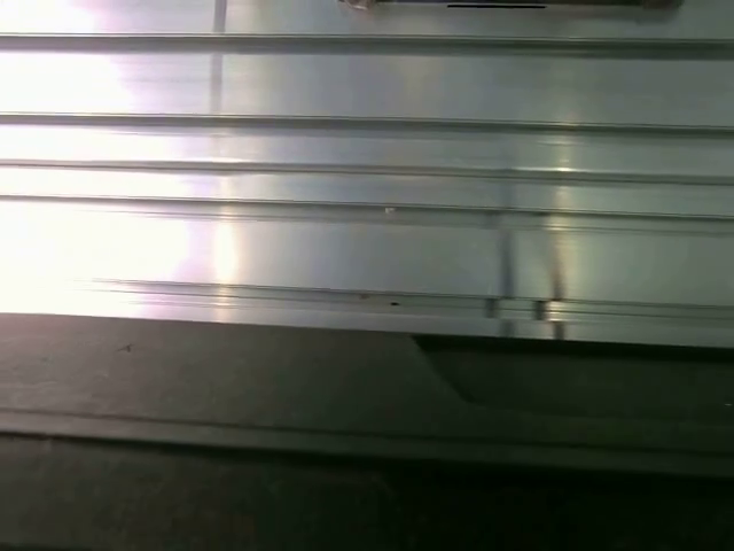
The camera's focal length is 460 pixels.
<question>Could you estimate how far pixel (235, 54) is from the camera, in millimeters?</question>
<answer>198</answer>
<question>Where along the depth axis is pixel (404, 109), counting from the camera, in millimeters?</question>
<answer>195</answer>
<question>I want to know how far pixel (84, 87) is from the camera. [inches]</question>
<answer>7.9</answer>
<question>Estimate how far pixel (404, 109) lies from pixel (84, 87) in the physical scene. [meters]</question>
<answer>0.143</answer>
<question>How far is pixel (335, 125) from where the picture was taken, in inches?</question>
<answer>7.8</answer>
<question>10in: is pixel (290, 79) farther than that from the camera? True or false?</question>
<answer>False.</answer>
